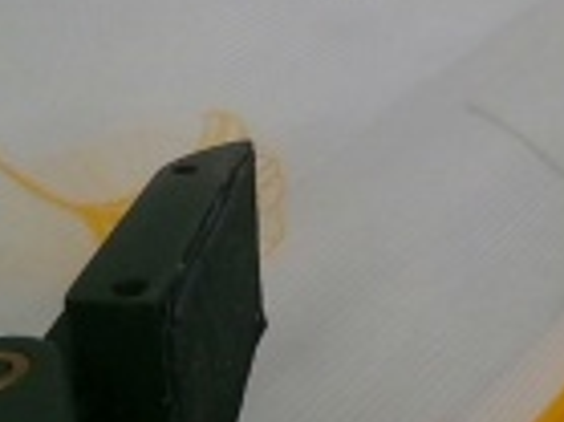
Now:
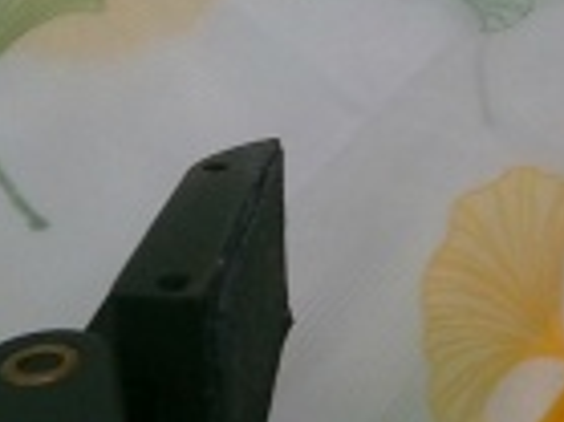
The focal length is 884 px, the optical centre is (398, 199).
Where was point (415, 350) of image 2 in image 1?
out of view
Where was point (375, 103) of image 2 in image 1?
out of view
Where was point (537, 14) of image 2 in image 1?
out of view
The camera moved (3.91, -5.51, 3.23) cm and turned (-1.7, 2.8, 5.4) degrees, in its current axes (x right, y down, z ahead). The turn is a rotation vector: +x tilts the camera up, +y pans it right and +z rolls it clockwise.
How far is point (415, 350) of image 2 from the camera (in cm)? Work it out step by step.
Same point in image 1: out of view, so can't triangulate
Estimated depth ≈ 16.7 cm
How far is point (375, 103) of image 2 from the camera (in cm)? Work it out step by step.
Same point in image 1: out of view, so can't triangulate
Estimated depth ≈ 18.5 cm
